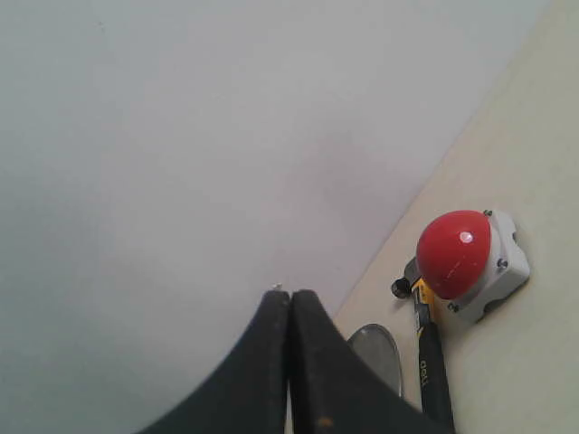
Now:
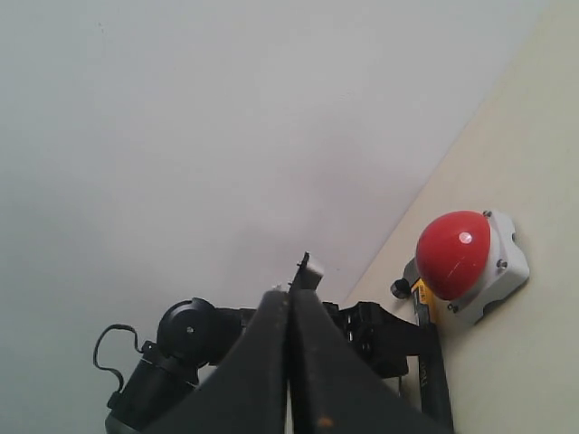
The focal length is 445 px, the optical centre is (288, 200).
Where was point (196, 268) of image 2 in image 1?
[196, 267]
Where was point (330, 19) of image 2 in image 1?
[330, 18]
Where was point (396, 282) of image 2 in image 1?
[397, 281]
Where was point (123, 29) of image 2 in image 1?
[123, 28]
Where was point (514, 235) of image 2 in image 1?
[514, 234]
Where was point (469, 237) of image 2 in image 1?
[470, 236]
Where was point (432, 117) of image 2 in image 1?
[433, 116]
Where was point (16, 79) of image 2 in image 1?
[16, 78]
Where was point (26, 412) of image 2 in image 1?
[26, 412]
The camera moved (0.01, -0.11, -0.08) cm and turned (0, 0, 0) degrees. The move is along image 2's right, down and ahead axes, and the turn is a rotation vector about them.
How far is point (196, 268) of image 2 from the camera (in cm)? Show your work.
Match in image 1: (196, 267)
Lens distortion: small
Without the rotation = (196, 267) rotated by (0, 0, 0) degrees = (196, 267)
Shift in y = 267 - 268 = -1 px, too small to triangulate
Depth: about 75.2 cm
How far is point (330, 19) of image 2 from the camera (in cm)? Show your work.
Match in image 1: (330, 18)
Lens distortion: small
Without the rotation = (330, 18) rotated by (0, 0, 0) degrees = (330, 18)
Shift in y = 18 - 19 = -1 px, too small to triangulate
Depth: about 56.2 cm
